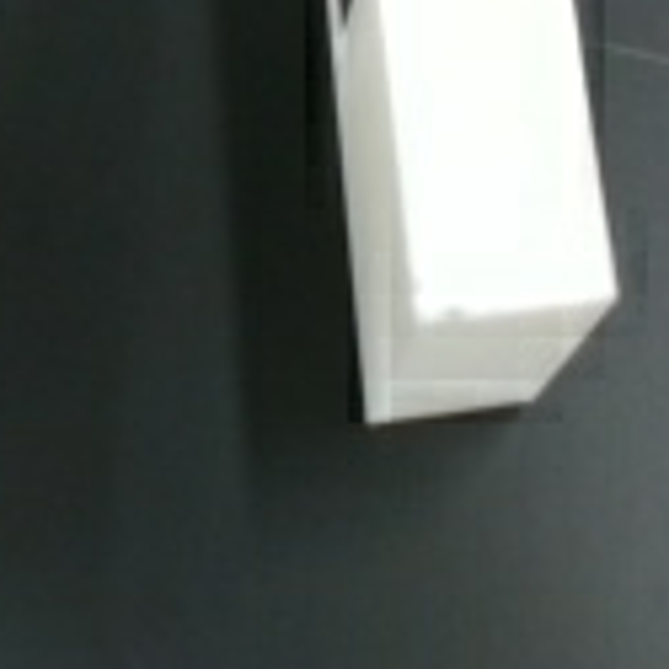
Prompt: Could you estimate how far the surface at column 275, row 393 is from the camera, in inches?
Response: 5.7

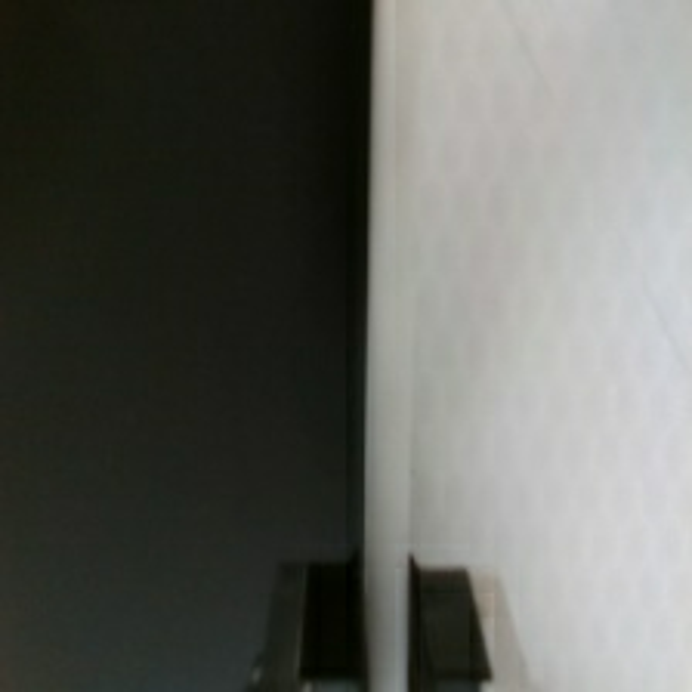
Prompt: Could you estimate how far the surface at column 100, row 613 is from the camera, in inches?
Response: 4.9

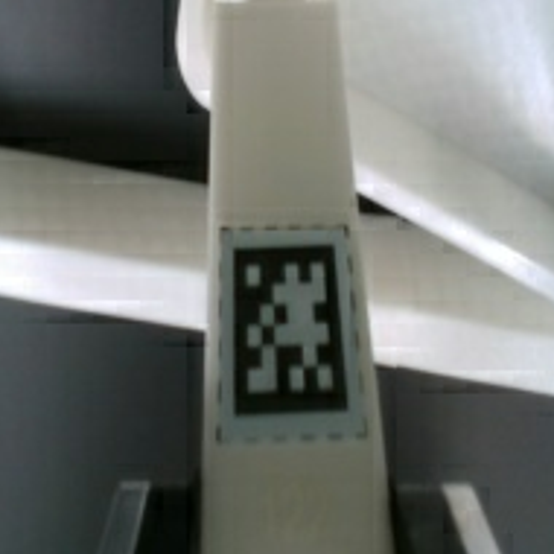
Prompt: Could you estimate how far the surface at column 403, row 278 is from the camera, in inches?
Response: 7.7

